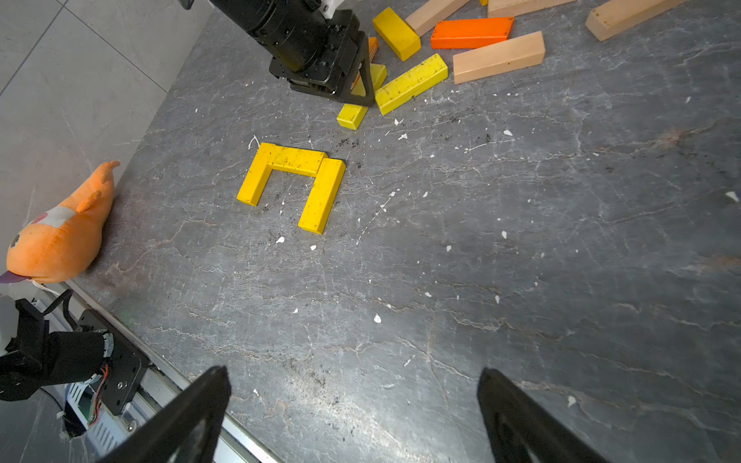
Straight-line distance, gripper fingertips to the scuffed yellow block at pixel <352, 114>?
31.5 cm

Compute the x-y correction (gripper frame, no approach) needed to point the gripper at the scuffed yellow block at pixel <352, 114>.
left by 0.9 cm and up by 6.4 cm

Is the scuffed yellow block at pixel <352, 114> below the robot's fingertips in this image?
no

